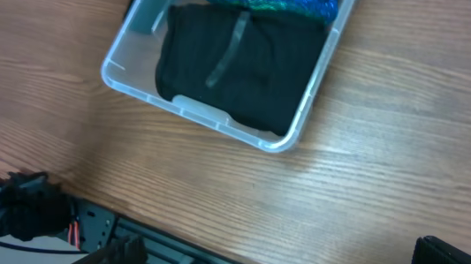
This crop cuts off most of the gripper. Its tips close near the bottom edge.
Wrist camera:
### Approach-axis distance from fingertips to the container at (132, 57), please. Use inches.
About 13.5 in

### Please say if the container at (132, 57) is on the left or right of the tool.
Left

